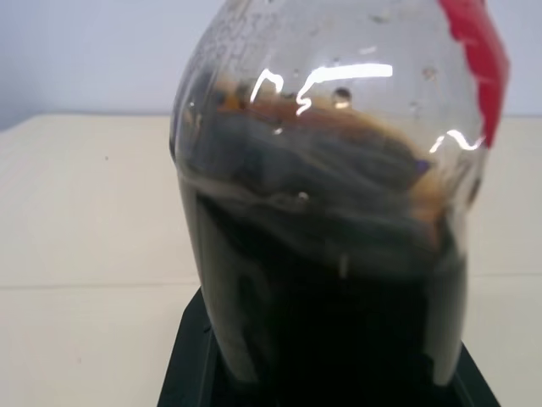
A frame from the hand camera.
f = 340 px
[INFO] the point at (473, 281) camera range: 20 centimetres
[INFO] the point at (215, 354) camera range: 7 centimetres
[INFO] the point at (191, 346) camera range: 7 centimetres
